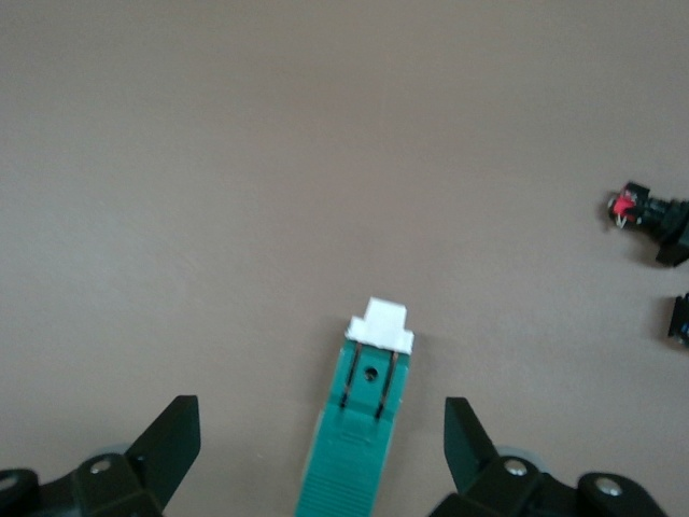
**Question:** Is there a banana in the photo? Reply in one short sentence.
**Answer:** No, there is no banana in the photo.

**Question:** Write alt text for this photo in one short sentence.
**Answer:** A teal object with a white tip lies on a plain greyish-beige surface between two black gripper fingers, with small dark objects at the right edge.

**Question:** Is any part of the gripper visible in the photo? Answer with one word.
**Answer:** Yes

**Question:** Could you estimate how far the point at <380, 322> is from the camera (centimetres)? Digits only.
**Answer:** 25.1

